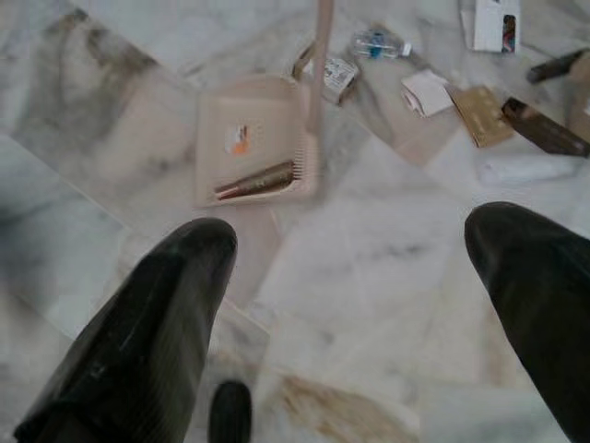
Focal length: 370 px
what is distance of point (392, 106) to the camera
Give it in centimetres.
86.9 cm
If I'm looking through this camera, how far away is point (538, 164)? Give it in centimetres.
84.3 cm
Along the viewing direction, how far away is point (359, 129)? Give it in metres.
0.844 m
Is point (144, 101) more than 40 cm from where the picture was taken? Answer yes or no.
Yes
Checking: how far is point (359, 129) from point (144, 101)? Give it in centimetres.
48.8 cm
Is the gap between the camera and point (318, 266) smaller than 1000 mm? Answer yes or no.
Yes
